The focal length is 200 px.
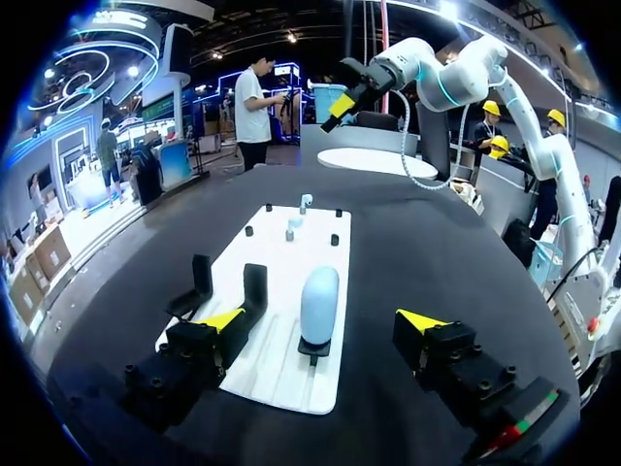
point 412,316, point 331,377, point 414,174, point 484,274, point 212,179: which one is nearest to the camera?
point 412,316

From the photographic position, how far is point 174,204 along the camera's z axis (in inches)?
86.26

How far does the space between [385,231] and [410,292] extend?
0.131 meters

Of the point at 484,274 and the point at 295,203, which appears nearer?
the point at 484,274

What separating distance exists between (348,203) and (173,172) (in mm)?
3209

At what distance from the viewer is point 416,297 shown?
188 millimetres

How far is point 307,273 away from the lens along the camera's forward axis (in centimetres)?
21.4

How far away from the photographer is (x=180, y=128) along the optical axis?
237.1 cm

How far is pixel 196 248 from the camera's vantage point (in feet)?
0.830

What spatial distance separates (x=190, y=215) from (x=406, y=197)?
475 millimetres

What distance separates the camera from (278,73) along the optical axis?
14.680 feet

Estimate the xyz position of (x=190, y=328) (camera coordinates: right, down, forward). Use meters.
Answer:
(-0.054, 0.038, 0.066)

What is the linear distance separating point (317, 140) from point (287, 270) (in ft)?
4.392

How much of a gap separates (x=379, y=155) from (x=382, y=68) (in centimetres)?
83.0

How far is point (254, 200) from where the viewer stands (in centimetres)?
40.5

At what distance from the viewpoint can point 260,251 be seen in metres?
0.244

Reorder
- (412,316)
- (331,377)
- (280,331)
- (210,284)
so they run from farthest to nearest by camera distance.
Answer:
(210,284) → (280,331) → (331,377) → (412,316)

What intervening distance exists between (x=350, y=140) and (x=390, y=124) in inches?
12.05

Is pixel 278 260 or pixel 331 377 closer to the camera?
pixel 331 377

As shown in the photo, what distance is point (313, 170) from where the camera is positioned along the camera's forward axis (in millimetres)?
638

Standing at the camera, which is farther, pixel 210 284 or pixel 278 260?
pixel 278 260

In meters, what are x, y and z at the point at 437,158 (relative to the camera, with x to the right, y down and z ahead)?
(0.642, -0.432, 0.927)

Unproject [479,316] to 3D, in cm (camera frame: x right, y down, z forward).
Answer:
(16.9, 8.4, 15.5)
